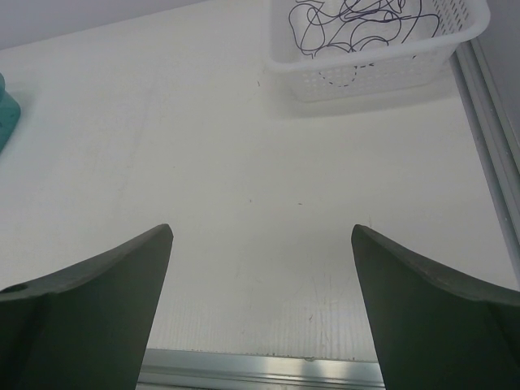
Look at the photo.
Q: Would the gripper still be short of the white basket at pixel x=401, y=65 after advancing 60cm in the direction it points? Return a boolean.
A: false
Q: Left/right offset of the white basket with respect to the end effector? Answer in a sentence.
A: The horizontal offset in the image from the tool tip to the white basket is 18.3cm to the right.
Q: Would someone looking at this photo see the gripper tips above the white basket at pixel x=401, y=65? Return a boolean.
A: False.
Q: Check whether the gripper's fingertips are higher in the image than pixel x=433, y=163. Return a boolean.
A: False.
